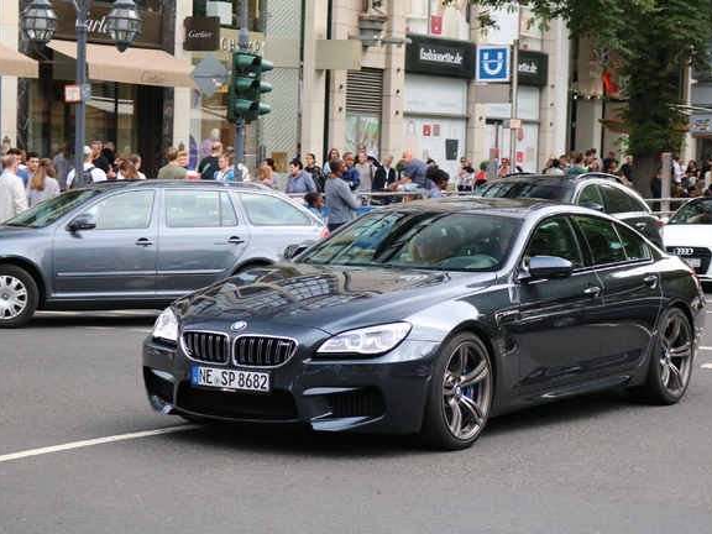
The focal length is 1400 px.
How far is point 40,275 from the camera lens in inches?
550

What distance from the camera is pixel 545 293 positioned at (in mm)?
8318

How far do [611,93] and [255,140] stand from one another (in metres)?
19.8

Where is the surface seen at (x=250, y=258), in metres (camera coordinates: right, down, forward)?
(-1.12, -0.09, 14.89)

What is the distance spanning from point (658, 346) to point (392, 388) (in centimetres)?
284

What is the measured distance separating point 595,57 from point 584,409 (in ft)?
135

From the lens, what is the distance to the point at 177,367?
7564mm

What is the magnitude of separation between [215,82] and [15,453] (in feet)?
45.7

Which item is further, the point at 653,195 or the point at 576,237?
the point at 653,195

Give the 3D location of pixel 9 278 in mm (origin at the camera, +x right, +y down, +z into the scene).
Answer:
(-3419, 116, 13870)

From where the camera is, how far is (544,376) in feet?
27.1

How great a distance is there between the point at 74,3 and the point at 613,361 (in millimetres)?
14379

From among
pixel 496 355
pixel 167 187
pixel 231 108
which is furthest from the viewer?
pixel 231 108

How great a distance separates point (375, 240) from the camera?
870 centimetres

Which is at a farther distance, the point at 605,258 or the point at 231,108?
the point at 231,108

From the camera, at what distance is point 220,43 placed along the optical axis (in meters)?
32.2

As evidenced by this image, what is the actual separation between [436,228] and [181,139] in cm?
2373

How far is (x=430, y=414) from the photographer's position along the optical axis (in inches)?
290

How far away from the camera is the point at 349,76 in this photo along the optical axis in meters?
37.1

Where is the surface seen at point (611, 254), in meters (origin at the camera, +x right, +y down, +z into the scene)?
(1.68, -0.09, 9.23)

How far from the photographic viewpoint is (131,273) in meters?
14.2

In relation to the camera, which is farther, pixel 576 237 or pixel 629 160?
pixel 629 160

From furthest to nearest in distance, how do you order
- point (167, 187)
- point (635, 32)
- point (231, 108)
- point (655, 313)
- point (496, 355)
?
point (635, 32) → point (231, 108) → point (167, 187) → point (655, 313) → point (496, 355)
